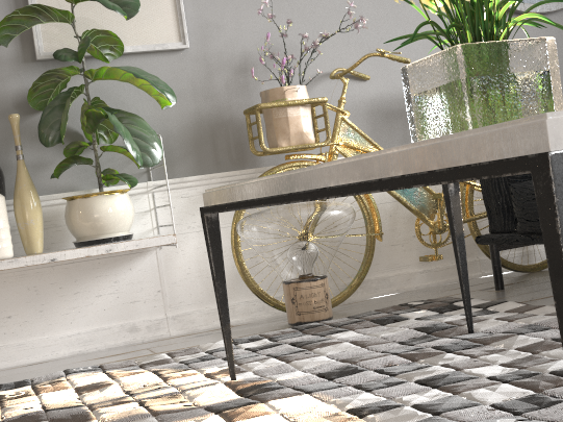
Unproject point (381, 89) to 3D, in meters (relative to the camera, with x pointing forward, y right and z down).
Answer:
(3.90, 0.42, -0.52)

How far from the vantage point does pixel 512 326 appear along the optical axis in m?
2.52

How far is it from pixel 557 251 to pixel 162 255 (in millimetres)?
2709

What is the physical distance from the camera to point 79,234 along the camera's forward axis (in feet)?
10.6

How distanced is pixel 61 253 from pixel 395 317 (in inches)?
45.1

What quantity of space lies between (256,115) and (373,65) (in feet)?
2.31

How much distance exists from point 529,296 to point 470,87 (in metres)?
1.74

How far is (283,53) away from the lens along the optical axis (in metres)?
3.76

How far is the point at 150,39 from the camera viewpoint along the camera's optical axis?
356 cm

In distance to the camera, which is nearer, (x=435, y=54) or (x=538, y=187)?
(x=538, y=187)

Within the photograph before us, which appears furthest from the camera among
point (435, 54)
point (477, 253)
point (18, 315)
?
point (477, 253)

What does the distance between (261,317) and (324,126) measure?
0.83m

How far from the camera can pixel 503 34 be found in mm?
1699

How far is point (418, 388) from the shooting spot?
1.95 m

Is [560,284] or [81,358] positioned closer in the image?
[560,284]

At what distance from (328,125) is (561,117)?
258cm

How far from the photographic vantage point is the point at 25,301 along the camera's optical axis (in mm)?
3389

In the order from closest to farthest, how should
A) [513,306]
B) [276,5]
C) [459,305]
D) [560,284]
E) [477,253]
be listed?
[560,284], [513,306], [459,305], [276,5], [477,253]

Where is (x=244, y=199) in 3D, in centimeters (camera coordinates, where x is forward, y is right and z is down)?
(199, -8, -2)

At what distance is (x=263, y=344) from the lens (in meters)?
2.91

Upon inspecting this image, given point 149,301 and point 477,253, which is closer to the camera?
point 149,301

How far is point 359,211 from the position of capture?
151 inches

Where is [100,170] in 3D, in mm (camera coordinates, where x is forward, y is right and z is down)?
(3296, -643, -144)
